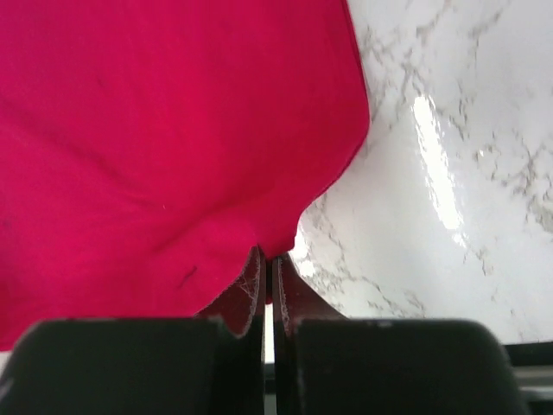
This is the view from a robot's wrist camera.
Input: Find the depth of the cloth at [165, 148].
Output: Approx. 254 mm
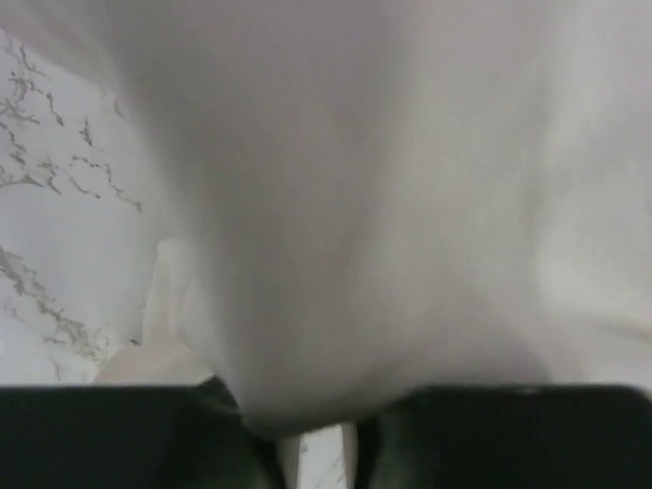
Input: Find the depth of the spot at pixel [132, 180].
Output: Approx. 175 mm
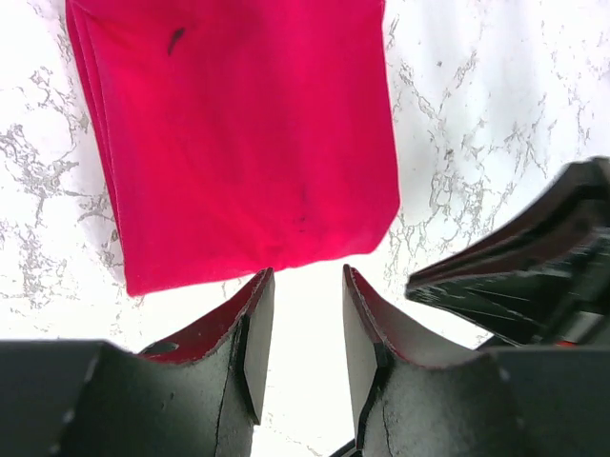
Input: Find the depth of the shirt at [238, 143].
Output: Approx. 253 mm
